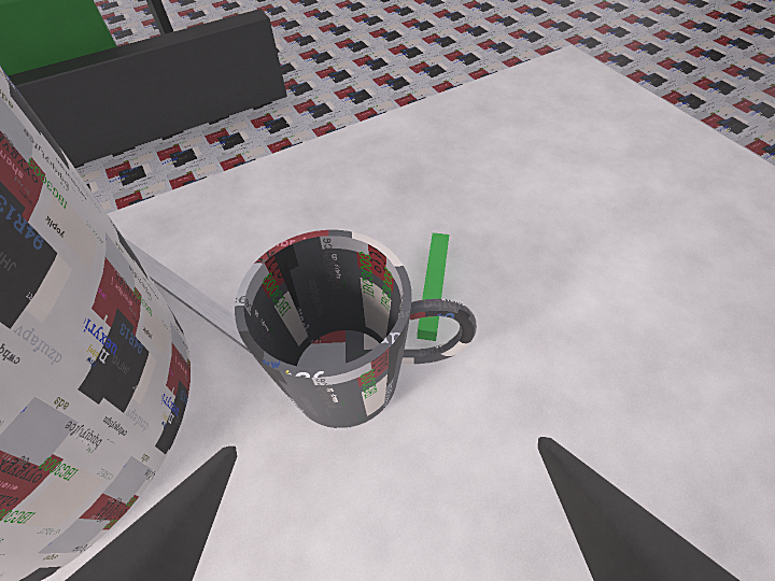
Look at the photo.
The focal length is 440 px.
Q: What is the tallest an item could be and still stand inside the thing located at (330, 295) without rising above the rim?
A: 96 millimeters.
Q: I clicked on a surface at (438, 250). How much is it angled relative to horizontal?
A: 0°.
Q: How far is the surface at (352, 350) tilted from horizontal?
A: 0°.
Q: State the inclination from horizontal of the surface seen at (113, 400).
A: 87°.
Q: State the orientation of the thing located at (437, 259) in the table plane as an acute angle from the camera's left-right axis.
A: 80°.
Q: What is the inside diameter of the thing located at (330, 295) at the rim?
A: 82 millimeters.
